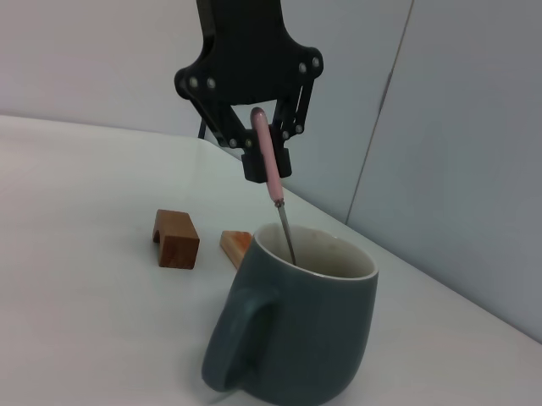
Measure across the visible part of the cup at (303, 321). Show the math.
Real span ≈ 8.6 cm
Opposite edges: (227, 296), (366, 342)
Span in the image = √((366 - 227)² + (342 - 296)²) = 146 px
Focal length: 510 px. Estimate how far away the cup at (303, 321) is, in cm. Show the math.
Distance = focal length · real span / span in the image = 510 · 8.6 / 146 = 30.0 cm
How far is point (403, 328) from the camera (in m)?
0.433
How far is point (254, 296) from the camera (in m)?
0.273
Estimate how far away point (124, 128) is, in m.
0.871
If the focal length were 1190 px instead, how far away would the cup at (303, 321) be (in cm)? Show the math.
Distance = focal length · real span / span in the image = 1190 · 8.6 / 146 = 70.1 cm
